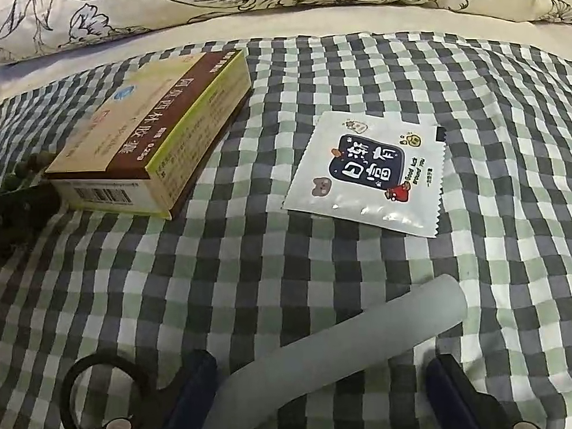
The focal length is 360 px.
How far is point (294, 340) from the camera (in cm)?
11.8
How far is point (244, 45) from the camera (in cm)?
22.7
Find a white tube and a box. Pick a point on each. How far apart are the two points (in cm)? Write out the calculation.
White tube: at (386, 331), depth ≈ 11.1 cm
Box: at (132, 159), depth ≈ 12.4 cm
Gap across the image ≈ 11.5 cm
Depth gap = 12.4 - 11.1 = 1.3 cm
Straight-line distance = √(gap across the image² + depth gap²) = √(11.5² + 1.3²) = 11.6 cm
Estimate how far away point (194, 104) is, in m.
0.142
